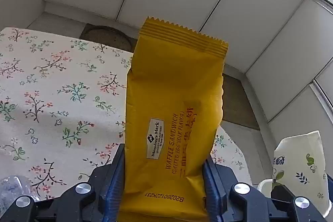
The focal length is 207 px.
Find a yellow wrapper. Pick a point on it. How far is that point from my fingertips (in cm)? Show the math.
Where the fingertips would meet: pixel (163, 152), depth ≈ 13.1 cm
Yellow wrapper: pixel (173, 122), depth ≈ 10.5 cm
Forward = object depth - fingertip depth = 10.5 - 13.1 = -2.6 cm
Right of the fingertips ≈ 0.5 cm
Down from the fingertips ≈ -2.3 cm
Distance = √(forward² + right² + down²) = √((-2.6)² + 0.5² + (-2.3)²) = 3.5 cm
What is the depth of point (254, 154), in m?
0.861
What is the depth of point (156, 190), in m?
0.095
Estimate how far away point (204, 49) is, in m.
0.103
